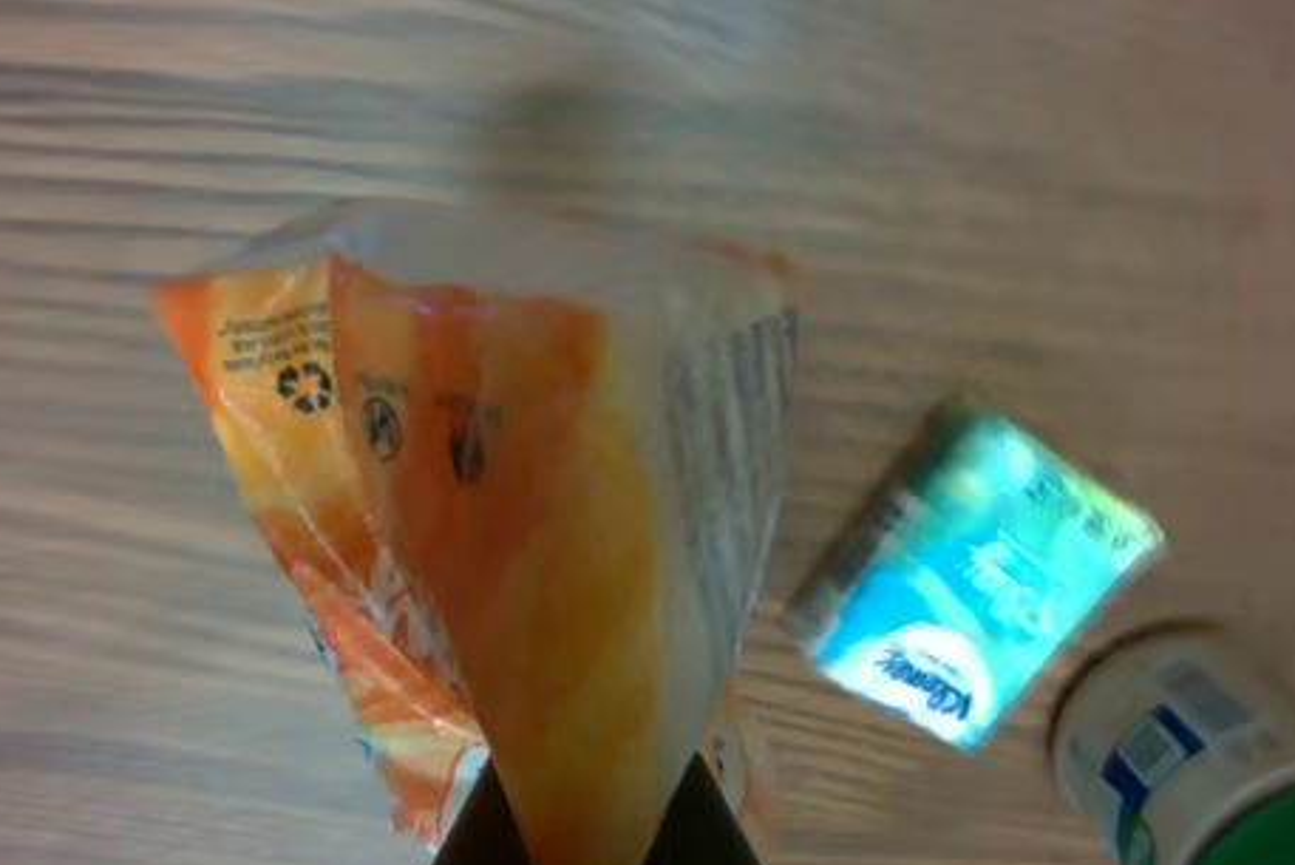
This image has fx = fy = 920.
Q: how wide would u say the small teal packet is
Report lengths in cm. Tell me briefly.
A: About 5.6 centimeters, judging by the image.
